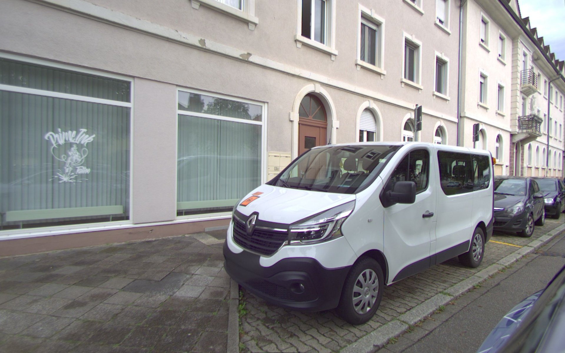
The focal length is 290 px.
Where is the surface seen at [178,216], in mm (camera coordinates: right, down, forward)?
(-2056, 856, 5970)

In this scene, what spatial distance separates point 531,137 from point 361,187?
973 inches

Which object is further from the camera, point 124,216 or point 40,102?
point 124,216

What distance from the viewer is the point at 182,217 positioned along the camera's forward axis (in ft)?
19.6

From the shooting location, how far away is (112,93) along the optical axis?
5.43 m

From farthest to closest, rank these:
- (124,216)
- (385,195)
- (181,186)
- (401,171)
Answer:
(181,186)
(124,216)
(401,171)
(385,195)

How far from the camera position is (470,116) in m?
14.7

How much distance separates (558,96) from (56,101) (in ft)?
134

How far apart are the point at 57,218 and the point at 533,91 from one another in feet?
88.8

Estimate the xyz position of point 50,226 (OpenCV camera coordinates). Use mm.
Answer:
(-3652, 817, 4681)

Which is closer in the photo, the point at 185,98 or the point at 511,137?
the point at 185,98

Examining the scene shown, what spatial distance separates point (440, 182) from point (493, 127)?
16857 millimetres

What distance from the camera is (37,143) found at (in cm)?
484

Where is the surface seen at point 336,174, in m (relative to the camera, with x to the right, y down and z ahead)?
(1.01, 0.02, 5.11)

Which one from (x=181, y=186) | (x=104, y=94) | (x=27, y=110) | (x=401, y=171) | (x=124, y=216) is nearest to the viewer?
(x=401, y=171)

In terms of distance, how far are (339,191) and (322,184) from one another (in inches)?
11.6

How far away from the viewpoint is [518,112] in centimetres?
1904

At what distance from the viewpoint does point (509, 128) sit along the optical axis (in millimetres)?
18703

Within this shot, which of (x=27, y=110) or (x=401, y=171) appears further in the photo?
(x=27, y=110)

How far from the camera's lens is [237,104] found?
7.19m

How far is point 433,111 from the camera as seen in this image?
1269cm

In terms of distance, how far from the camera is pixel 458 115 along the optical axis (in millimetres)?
14465

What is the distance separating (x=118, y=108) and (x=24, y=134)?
4.80ft
